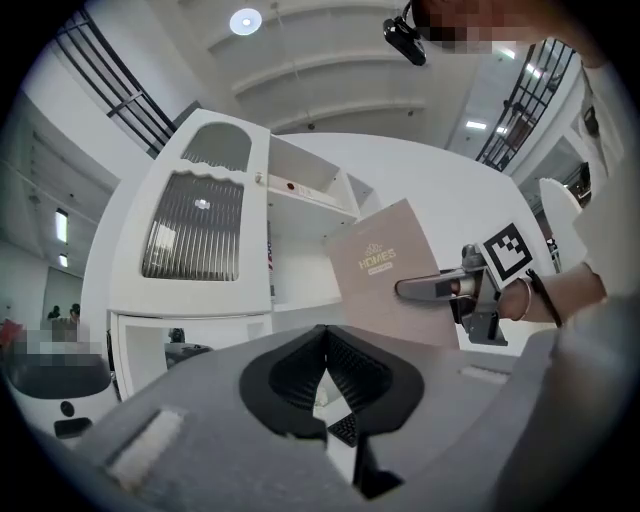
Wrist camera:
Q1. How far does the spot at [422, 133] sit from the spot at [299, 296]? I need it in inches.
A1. They're about 184.7 in apart.

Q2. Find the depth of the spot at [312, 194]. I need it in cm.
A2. The camera is 50.0 cm from the spot at [312, 194].

